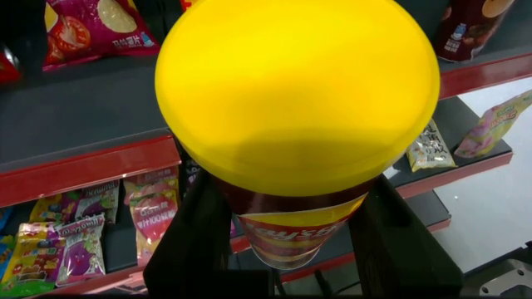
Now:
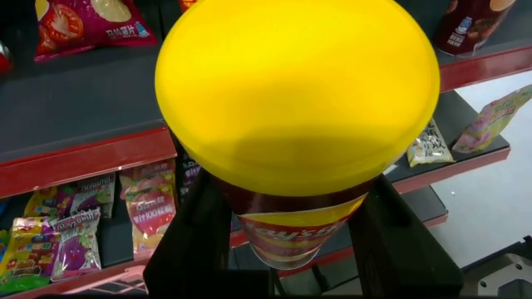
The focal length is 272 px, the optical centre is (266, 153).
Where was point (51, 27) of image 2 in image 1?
[59, 38]
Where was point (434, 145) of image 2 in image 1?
[436, 150]
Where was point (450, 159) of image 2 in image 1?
[453, 163]
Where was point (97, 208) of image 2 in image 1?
[102, 214]
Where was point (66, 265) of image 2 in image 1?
[70, 270]
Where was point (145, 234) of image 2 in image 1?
[148, 239]
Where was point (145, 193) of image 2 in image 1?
[149, 198]
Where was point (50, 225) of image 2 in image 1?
[55, 230]
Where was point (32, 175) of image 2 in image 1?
[38, 183]
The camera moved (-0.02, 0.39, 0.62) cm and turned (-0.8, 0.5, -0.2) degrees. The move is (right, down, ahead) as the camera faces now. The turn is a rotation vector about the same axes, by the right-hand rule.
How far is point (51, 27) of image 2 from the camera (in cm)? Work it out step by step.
In image 1: (59, 38)
Lens distortion: small
With the camera's turn undone = (59, 38) rotated by (0.8, -0.5, 0.2) degrees = (54, 32)
Disparity in y = 32 - 27 = 5 px, too small to triangulate
Depth by eye ≈ 35.6 cm
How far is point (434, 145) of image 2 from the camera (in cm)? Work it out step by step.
In image 1: (436, 150)
Lens distortion: small
With the camera's turn undone = (436, 150) rotated by (0.8, -0.5, 0.2) degrees = (433, 147)
Disparity in y = 147 - 145 = 2 px, too small to triangulate
Depth by eye ≈ 77.8 cm
